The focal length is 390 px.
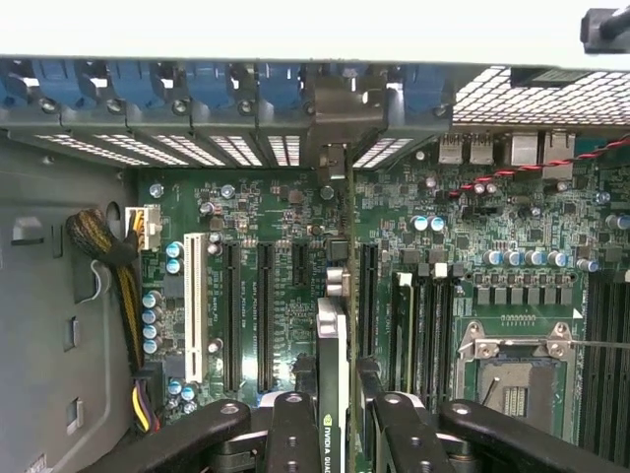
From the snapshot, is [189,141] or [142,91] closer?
[142,91]

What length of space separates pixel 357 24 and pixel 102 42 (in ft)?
0.175

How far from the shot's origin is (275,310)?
0.237 metres

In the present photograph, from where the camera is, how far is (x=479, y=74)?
133mm

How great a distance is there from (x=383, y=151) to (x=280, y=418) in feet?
0.377

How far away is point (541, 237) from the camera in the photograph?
0.240 metres

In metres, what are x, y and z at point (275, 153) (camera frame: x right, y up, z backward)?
(-0.018, 0.040, -0.175)

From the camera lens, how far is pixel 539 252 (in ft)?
0.768

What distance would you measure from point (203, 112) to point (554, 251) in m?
0.222

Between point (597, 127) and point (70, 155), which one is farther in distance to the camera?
point (597, 127)

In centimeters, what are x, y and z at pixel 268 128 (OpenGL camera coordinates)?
(-1.5, 3.7, -12.7)

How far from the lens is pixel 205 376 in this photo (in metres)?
0.236

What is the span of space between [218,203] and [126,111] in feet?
0.372

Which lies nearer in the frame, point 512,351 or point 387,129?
point 387,129

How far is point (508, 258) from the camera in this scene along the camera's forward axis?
0.776 ft

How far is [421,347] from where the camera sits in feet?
0.787

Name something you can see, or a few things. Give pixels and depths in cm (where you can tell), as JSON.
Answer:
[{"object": "CPU socket", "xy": [512, 379], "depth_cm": 24.3}, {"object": "gpu", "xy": [334, 366]}]

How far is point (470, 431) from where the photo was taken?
0.093 metres
